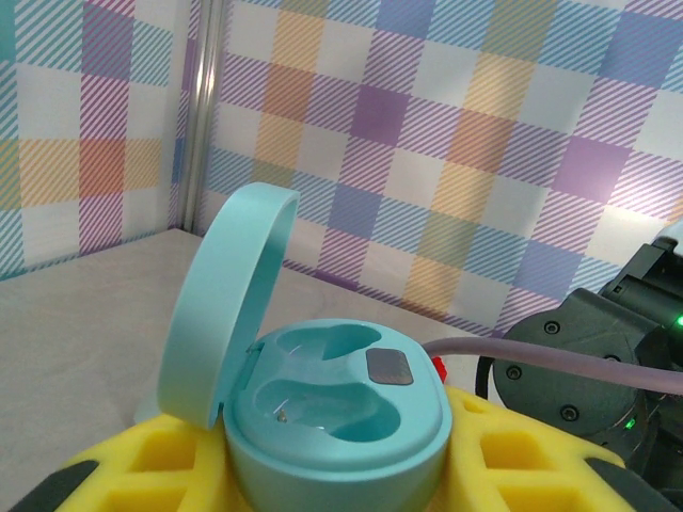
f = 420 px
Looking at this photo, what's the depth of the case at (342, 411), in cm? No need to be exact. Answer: Roughly 7 cm.
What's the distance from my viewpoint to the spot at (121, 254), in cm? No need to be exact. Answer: It's roughly 66 cm from the lens.
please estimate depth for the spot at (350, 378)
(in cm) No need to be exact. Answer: Approximately 8 cm.
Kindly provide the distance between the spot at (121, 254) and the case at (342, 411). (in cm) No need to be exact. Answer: About 68 cm apart.
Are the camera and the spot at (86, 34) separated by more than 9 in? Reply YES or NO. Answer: YES
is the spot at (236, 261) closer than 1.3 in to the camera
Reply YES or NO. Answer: NO
